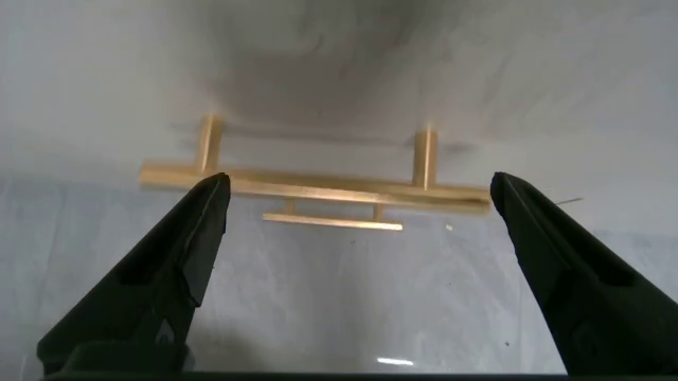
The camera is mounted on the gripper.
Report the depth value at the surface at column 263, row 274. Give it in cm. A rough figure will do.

Approx. 56 centimetres

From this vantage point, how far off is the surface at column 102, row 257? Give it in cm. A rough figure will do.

Approx. 57 centimetres

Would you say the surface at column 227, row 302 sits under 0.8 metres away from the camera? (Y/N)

Y

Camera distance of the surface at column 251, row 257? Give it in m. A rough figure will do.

Approx. 0.56 metres

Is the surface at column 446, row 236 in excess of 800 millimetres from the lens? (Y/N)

N

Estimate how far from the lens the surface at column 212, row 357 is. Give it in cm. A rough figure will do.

Approx. 55 centimetres

